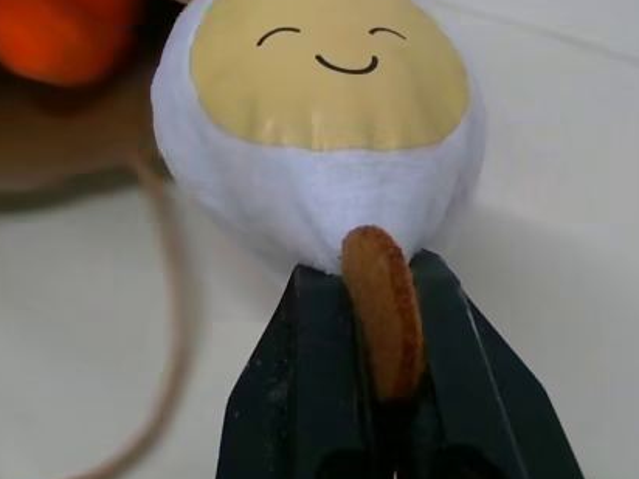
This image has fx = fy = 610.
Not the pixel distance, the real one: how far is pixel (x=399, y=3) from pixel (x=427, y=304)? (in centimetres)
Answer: 7.0 cm
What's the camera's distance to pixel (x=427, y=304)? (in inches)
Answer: 3.0 in
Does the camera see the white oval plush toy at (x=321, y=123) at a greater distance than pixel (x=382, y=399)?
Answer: yes
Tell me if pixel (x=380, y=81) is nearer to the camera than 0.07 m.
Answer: no
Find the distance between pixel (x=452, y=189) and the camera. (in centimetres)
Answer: 10.1 cm
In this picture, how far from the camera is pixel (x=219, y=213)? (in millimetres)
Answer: 104 mm
